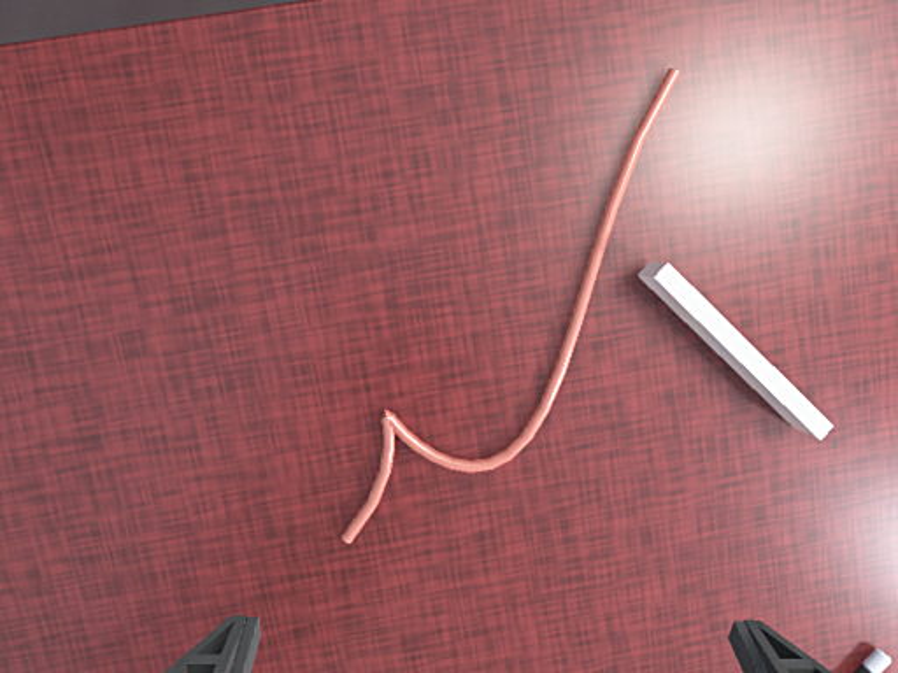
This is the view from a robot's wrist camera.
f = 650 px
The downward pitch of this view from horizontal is 81 degrees.
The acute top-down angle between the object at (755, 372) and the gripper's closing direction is 41 degrees.
